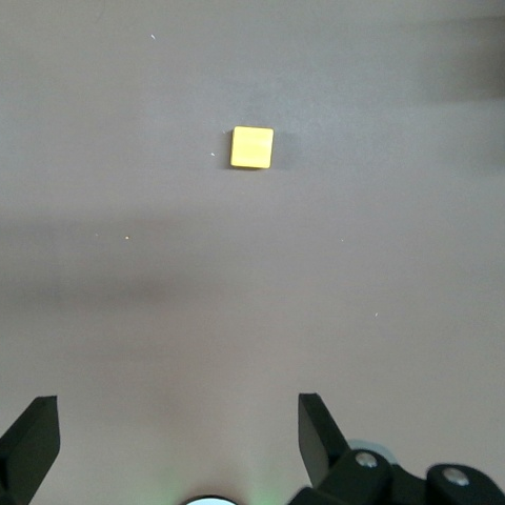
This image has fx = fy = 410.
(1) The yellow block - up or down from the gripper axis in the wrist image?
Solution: Up
